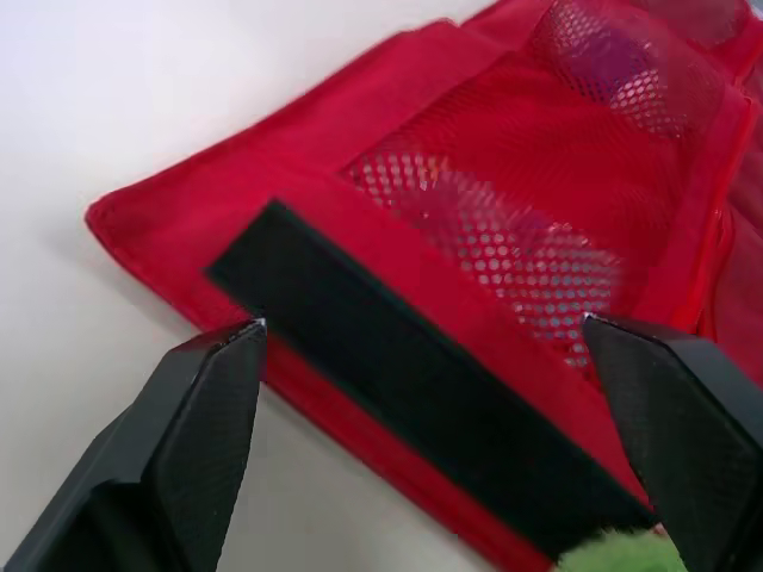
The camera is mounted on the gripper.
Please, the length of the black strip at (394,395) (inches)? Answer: around 3.8 inches
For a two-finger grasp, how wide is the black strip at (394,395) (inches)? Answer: around 0.9 inches
